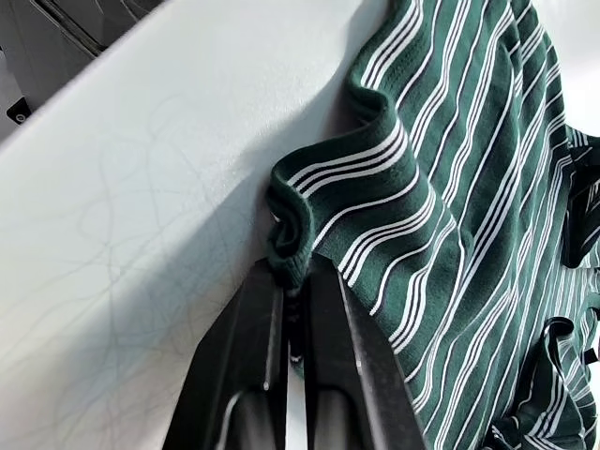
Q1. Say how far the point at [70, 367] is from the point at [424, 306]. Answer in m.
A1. About 0.121 m.

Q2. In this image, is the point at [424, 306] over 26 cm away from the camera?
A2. No.

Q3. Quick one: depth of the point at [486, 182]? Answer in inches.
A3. About 6.2 in.

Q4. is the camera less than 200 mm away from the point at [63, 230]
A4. Yes.

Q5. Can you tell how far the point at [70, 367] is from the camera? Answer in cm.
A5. About 7.2 cm.

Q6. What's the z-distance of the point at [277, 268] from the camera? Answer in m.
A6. About 0.081 m.

